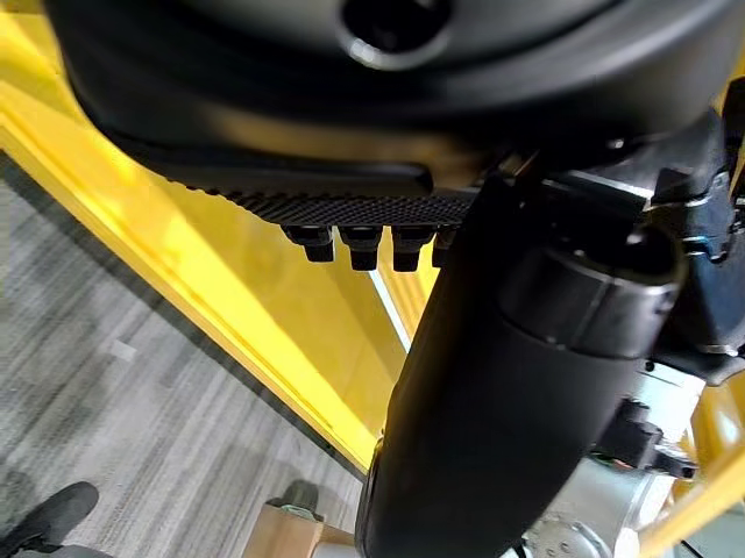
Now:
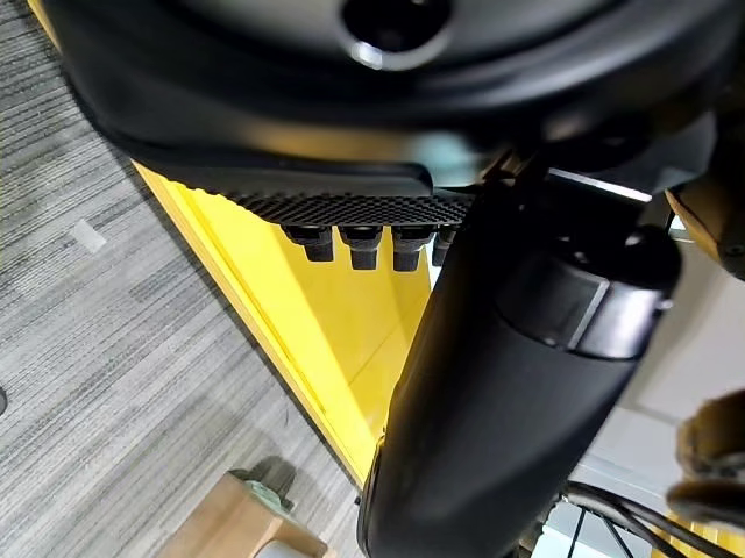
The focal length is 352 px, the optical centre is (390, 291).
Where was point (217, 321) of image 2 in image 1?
[226, 382]
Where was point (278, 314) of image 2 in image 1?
[280, 362]
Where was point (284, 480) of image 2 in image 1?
[311, 498]
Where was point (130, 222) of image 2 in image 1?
[148, 329]
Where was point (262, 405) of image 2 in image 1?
[276, 440]
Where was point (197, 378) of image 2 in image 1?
[223, 433]
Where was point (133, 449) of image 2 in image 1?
[191, 504]
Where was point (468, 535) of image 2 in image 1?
on the gripper
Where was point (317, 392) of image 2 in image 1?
[321, 411]
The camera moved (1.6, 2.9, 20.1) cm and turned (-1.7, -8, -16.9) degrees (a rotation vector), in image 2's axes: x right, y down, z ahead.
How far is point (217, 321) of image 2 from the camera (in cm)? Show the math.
In image 1: (226, 382)
Lens distortion: small
Corrected for the turn = (226, 382) rotated by (1.7, 8, 16.9) degrees = (266, 325)
Disparity in x = 266 - 217 = 49 px
Pixels from centre = 266 - 390 = -124 px
Depth = (focal length * move right - pixels from centre * move ahead) / disparity = (352 * 1.6 - (-124) * 20.1) / 49 = (563.2 - (-2492.4)) / 49 = 3055.6 / 49 = 62.4 cm
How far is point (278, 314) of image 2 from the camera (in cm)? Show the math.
In image 1: (280, 362)
Lens distortion: small
Corrected for the turn = (280, 362) rotated by (1.7, 8, 16.9) degrees = (318, 322)
Disparity in x = 318 - 278 = 40 px
Pixels from centre = 318 - 390 = -72 px
Depth = (focal length * move right - pixels from centre * move ahead) / disparity = (352 * 1.6 - (-72) * 20.1) / 40 = (563.2 - (-1447.2)) / 40 = 2010.4 / 40 = 50.3 cm
